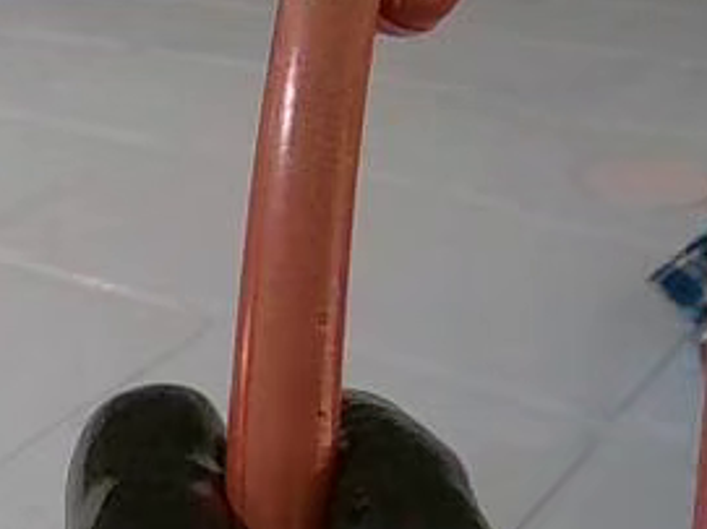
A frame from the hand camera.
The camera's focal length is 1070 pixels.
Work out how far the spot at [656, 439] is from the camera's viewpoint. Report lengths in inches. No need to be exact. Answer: 11 in from the camera.
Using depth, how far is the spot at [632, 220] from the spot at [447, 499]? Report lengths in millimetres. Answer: roughly 337 mm
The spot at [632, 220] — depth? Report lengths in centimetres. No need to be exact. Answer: Looks like 40 cm.
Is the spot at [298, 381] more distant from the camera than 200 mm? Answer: No
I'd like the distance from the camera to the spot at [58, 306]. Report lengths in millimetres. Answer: The spot at [58, 306] sits about 322 mm away.
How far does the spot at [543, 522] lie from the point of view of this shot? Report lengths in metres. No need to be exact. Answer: 0.25 m from the camera.
